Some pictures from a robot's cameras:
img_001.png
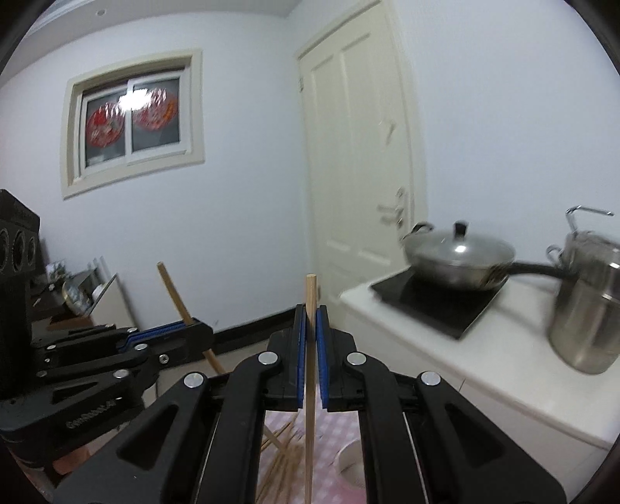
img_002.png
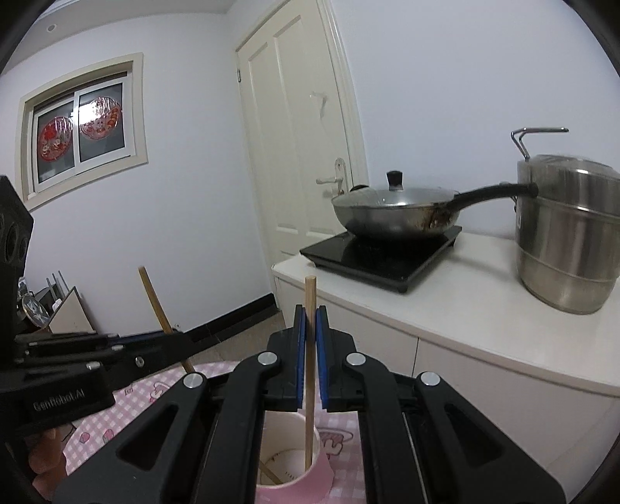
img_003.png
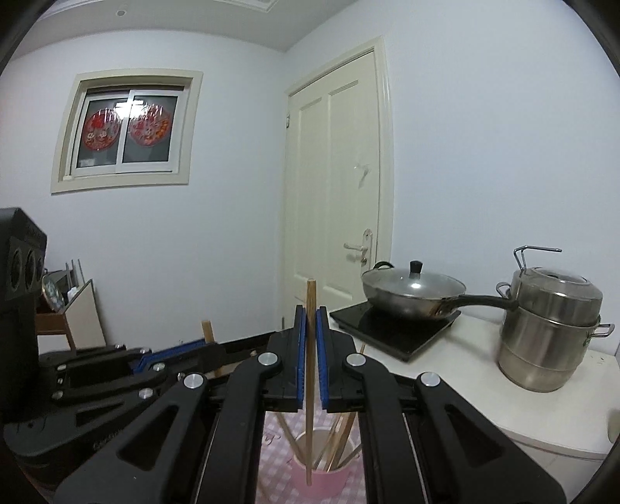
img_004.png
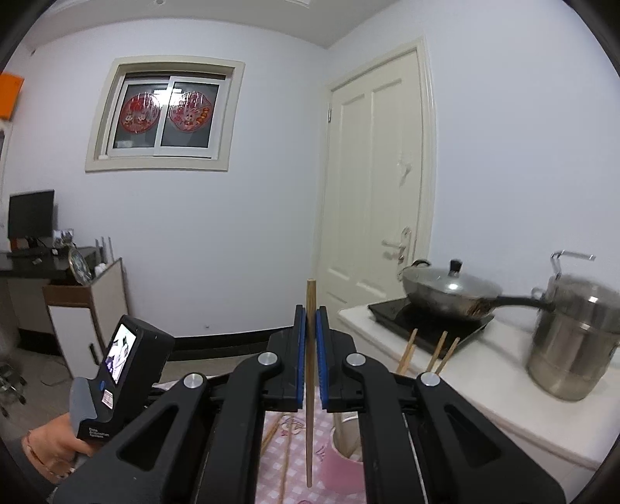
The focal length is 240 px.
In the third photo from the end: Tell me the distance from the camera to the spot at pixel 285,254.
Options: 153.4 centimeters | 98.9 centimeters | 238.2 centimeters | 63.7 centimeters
153.4 centimeters
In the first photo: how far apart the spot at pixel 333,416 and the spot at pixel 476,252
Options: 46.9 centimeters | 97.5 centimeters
46.9 centimeters
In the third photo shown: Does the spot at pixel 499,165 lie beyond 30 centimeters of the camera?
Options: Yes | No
Yes
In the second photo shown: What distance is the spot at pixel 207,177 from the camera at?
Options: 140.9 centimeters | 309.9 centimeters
140.9 centimeters
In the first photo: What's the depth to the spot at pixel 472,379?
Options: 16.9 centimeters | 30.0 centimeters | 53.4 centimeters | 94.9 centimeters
30.0 centimeters
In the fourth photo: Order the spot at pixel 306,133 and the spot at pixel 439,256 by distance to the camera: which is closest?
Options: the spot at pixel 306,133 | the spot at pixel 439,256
the spot at pixel 439,256
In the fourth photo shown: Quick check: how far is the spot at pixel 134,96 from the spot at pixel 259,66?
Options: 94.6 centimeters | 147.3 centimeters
94.6 centimeters
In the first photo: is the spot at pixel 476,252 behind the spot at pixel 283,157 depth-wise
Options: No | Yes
No
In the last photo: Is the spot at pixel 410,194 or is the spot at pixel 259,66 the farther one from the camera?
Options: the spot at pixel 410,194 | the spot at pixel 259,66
the spot at pixel 259,66
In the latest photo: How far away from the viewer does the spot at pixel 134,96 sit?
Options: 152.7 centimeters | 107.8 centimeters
107.8 centimeters
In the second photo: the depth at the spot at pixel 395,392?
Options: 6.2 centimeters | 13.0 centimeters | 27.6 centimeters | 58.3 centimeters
6.2 centimeters
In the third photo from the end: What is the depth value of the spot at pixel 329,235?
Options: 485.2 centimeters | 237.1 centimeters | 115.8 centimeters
115.8 centimeters
